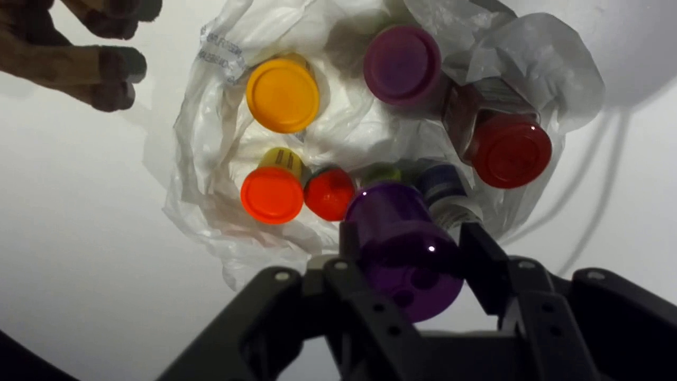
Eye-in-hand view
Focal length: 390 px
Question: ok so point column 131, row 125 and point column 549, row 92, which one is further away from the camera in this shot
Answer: point column 131, row 125

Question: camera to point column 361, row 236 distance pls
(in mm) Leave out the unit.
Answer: 160

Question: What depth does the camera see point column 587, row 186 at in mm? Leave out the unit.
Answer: 366

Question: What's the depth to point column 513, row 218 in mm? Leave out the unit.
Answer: 335

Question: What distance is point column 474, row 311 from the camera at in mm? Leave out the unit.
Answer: 464

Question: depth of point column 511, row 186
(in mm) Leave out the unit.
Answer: 239

